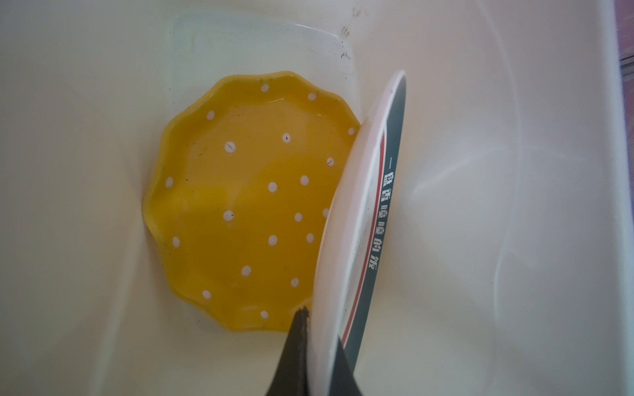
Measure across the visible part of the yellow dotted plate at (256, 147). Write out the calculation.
Real size ≈ 18.5 cm
Edge pixels: (209, 313), (276, 73)
Size in the image = √((276 − 209)² + (313 − 73)²) = 249 px
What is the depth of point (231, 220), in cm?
17.8
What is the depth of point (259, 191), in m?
0.187
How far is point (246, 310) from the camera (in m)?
0.177
